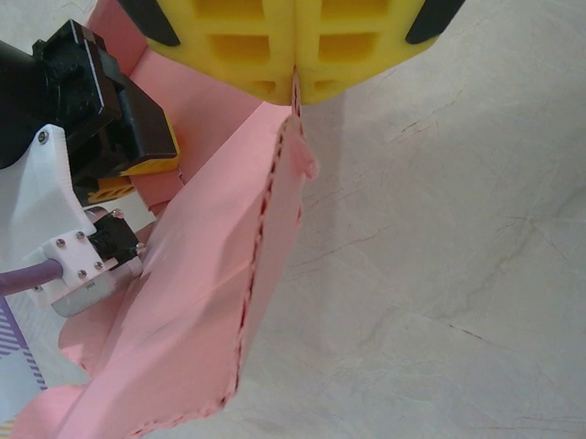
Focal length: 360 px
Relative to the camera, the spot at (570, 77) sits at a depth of 14.3 cm.
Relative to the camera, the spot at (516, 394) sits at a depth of 18.9 cm.
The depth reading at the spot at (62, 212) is 14.3 cm.
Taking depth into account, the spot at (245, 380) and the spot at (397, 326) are 14.8 cm apart.
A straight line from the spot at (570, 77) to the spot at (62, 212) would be 21.2 cm long.
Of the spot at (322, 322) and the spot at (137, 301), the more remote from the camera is the spot at (322, 322).
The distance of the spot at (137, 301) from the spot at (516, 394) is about 19.7 cm.
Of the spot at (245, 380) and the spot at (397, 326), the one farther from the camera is the spot at (245, 380).
